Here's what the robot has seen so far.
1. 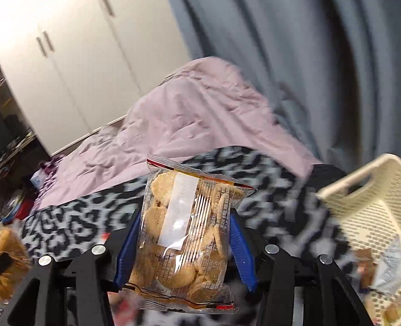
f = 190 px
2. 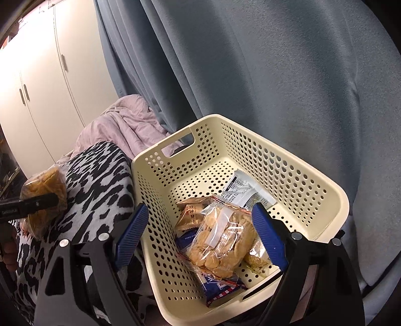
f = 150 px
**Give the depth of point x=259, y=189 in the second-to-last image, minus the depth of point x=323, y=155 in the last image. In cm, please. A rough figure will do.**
8 cm

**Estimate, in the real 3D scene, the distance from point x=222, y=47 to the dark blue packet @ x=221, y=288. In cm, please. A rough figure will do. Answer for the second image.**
39 cm

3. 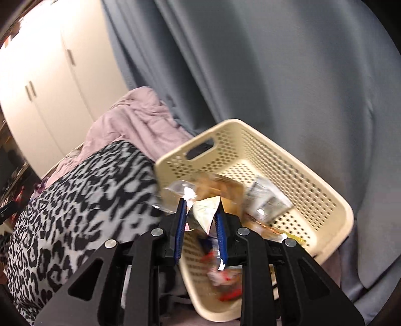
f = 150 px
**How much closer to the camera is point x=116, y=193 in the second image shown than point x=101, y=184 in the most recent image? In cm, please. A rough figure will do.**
7 cm

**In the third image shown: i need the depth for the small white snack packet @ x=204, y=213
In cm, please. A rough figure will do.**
10 cm

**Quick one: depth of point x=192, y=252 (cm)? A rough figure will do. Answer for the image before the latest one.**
18 cm

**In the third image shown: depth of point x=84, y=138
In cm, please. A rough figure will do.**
108 cm

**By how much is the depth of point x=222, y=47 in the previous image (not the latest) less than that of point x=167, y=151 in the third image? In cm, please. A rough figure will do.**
33 cm

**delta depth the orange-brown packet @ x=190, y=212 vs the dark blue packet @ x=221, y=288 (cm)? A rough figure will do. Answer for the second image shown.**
10 cm

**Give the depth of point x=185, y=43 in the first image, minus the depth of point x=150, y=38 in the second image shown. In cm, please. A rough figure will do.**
74 cm

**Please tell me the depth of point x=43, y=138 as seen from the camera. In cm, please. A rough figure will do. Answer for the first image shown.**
110 cm

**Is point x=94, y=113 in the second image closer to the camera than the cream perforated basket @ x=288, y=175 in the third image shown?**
nope

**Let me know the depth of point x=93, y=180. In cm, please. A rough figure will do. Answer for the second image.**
20 cm

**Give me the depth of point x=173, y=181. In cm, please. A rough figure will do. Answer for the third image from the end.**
12 cm

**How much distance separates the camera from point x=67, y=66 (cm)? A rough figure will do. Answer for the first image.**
88 cm

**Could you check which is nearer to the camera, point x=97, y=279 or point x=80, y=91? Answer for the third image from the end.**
point x=97, y=279

